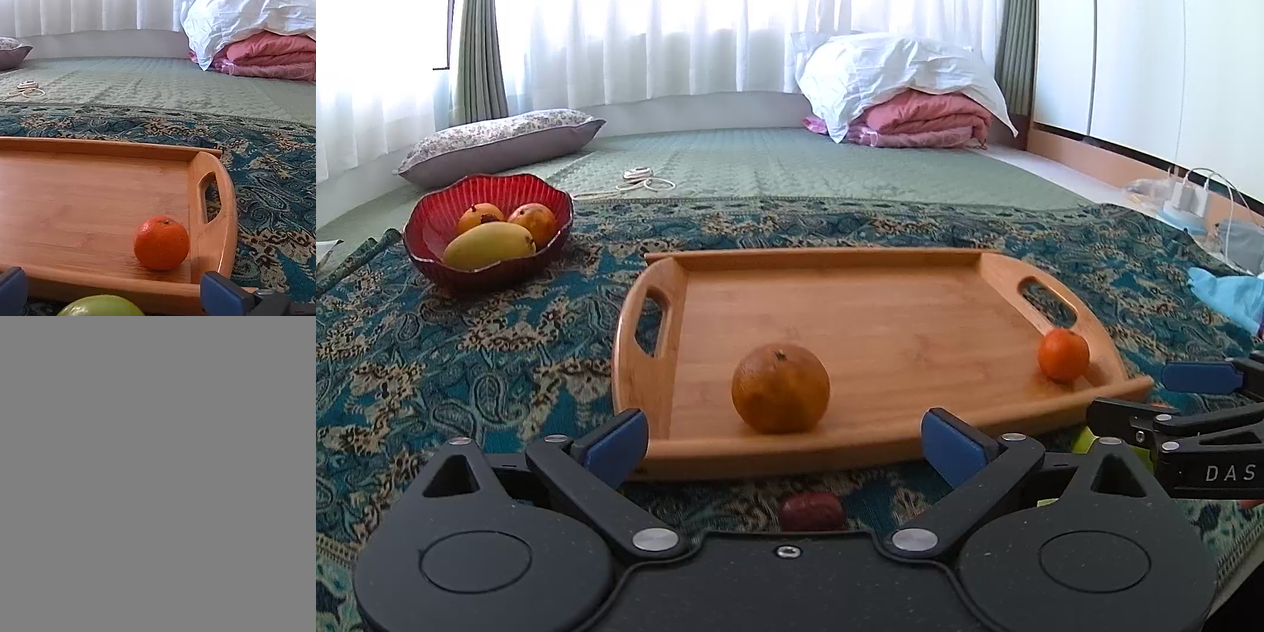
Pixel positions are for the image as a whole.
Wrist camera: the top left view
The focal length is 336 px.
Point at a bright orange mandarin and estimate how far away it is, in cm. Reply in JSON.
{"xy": [160, 242], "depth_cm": 22.7}
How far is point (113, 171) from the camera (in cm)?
38.7
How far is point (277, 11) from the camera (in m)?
1.122
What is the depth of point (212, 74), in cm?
122.3
